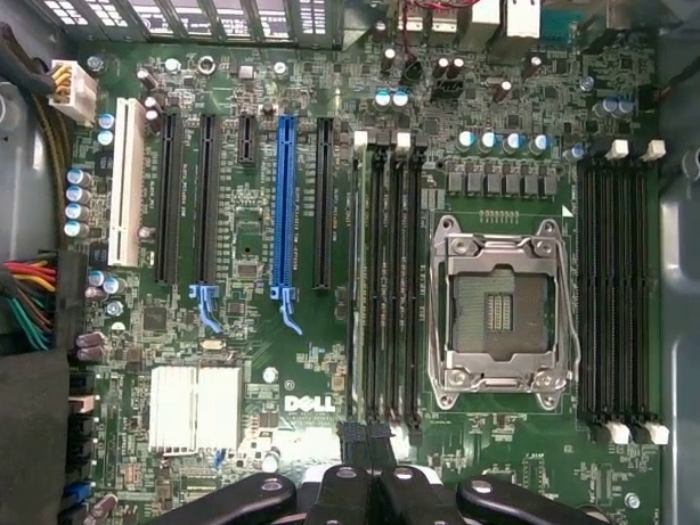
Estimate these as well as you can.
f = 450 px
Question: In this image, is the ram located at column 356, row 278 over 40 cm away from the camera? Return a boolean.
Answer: False

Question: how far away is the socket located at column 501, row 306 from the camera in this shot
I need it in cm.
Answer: Depth: 24.3 cm.

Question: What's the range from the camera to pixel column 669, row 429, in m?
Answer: The depth is 0.239 m.

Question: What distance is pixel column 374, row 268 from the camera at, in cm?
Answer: The depth is 24.2 cm.

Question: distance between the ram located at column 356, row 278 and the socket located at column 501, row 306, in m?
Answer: approx 0.080 m

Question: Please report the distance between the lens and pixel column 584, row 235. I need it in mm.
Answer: Depth: 246 mm.

